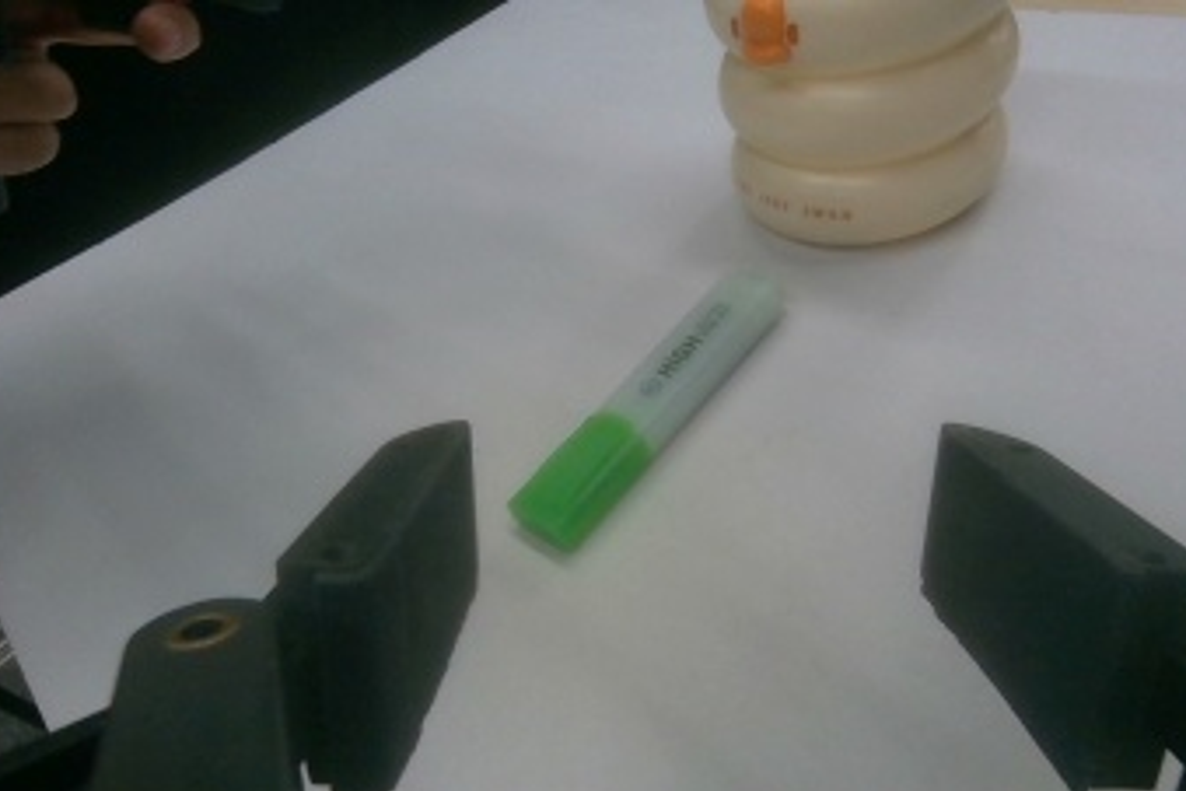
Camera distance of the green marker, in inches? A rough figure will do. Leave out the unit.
9
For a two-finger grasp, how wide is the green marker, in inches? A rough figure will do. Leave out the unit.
1
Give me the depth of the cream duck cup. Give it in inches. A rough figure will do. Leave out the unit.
9
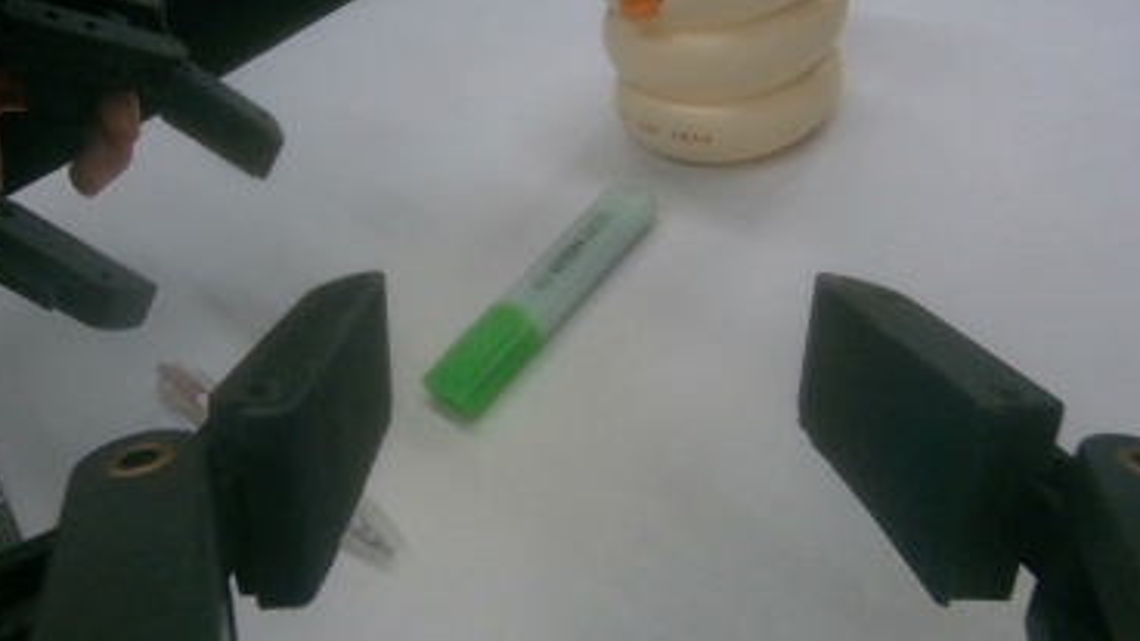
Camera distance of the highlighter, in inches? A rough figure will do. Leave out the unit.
10
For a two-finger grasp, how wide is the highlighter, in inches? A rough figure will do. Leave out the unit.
1
